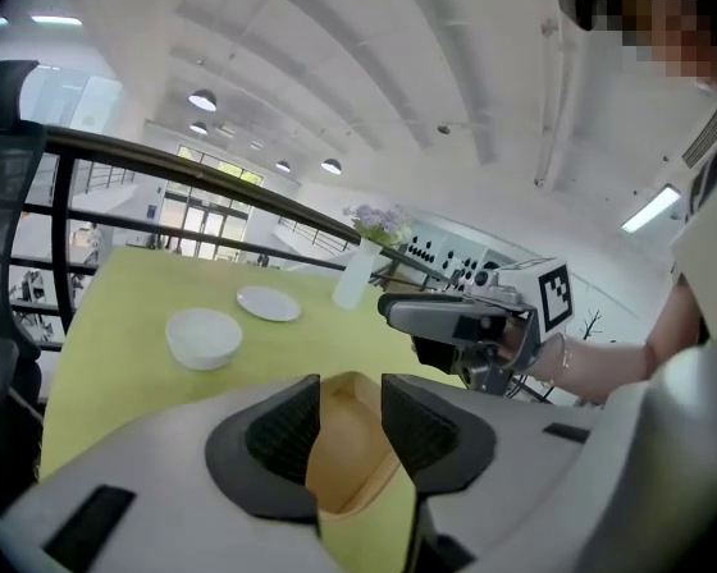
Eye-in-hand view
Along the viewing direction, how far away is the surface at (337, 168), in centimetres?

434.3 centimetres.

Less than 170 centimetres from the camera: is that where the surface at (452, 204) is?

No.

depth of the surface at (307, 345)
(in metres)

0.364 metres.

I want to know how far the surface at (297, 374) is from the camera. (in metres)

0.285 metres.

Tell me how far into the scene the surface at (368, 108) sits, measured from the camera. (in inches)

123.1 inches.

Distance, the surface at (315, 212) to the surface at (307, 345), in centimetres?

63.4 centimetres.

